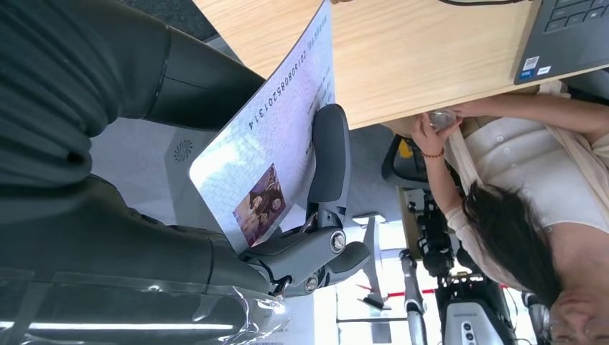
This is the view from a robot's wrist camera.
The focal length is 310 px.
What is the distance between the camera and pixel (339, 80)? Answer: 50.0 centimetres.
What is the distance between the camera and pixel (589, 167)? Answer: 64.5 centimetres.
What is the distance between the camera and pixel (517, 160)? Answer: 75.2 centimetres.
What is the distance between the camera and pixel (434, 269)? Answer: 166.4 centimetres.
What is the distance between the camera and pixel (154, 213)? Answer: 330.1 centimetres.
